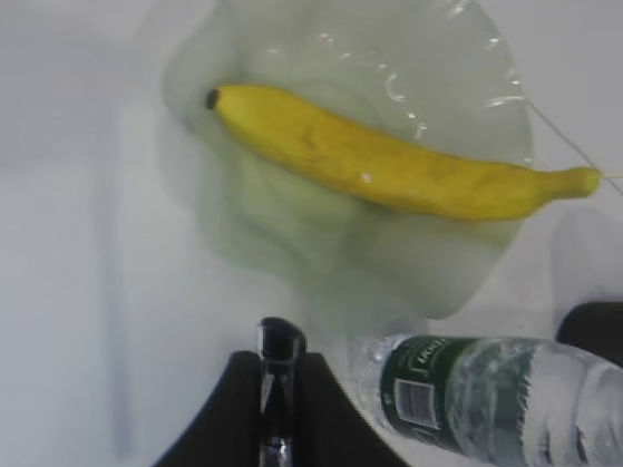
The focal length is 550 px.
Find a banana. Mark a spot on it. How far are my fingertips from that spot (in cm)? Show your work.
Where the fingertips would meet: pixel (276, 393), depth: about 12.0 cm
Banana: pixel (353, 158), depth: about 30.1 cm
Ahead = object depth - fingertip depth = 30.1 - 12.0 = 18.1 cm
Right of the fingertips: about 4.6 cm
Down from the fingertips: about -8.2 cm
Straight-line distance = sqrt(ahead^2 + right^2 + down^2) = sqrt(18.1^2 + 4.6^2 + (-8.2)^2) = 20.4 cm
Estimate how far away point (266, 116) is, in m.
0.280
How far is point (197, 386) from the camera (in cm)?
28.9
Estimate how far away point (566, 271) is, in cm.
40.2
